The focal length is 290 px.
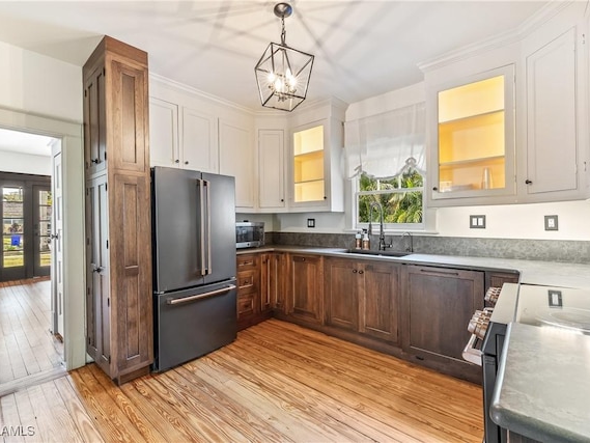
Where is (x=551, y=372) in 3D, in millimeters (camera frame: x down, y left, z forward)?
(293, -496, 565)

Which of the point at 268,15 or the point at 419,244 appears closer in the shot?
the point at 268,15

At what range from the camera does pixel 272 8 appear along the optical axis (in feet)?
6.26

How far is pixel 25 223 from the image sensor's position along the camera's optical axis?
6129 mm

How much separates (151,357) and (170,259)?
800mm

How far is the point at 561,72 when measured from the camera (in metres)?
1.89

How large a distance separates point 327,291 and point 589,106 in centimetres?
244

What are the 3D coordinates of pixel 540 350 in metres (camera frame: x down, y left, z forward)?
(0.29, -0.56, 0.67)

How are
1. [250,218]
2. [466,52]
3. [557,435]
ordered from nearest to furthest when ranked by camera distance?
[557,435]
[466,52]
[250,218]

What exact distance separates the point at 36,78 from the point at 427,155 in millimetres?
3358

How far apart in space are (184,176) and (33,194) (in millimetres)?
5949

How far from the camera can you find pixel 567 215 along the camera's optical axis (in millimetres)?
2202

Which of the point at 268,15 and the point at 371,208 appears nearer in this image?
the point at 268,15

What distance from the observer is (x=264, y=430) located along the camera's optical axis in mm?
1751

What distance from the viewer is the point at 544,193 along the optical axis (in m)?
2.00

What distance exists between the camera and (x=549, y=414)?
0.44 m

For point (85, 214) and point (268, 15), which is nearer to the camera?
point (268, 15)

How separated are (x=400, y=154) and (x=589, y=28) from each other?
1557mm

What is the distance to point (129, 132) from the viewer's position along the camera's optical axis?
90.2 inches

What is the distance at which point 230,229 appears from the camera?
295 centimetres

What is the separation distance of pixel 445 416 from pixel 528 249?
4.84 feet

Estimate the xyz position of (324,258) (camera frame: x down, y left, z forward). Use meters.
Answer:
(0.40, -0.31, 3.13)

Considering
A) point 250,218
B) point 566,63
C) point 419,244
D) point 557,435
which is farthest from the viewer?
point 250,218
